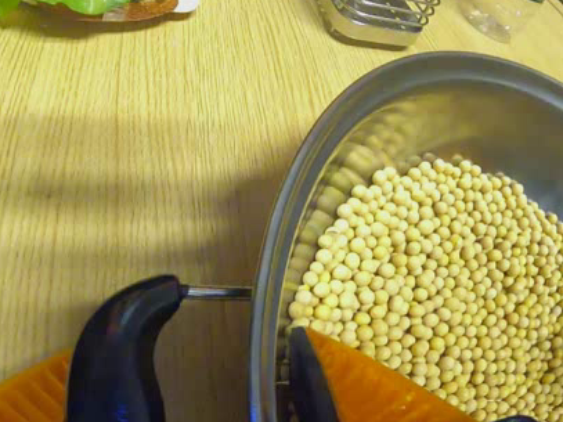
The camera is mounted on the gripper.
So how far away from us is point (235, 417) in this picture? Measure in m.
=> Point (235, 417) sits about 0.147 m away.
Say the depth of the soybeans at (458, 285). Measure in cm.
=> About 19.4 cm from the camera.
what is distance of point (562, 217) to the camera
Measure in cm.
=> Around 22.7 cm.
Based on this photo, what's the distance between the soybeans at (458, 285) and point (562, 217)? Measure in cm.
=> approx 9.7 cm
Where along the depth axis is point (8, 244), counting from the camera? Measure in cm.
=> I'd say 15.0 cm.
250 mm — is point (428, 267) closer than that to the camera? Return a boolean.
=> True
